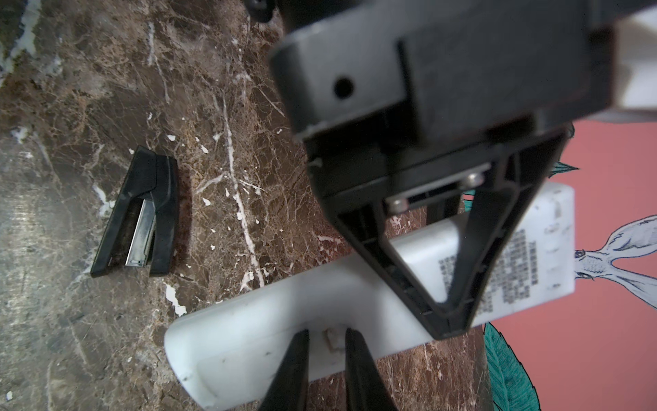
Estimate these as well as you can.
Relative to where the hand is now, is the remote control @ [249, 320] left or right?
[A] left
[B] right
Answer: A
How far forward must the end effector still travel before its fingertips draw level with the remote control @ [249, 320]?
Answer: 0.7 cm
